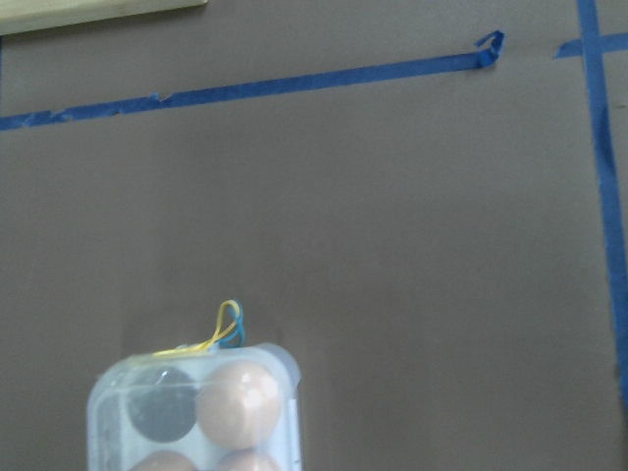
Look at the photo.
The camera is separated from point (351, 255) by 11 in.
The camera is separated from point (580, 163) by 10 in.
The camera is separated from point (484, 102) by 11 in.
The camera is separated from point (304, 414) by 11 in.
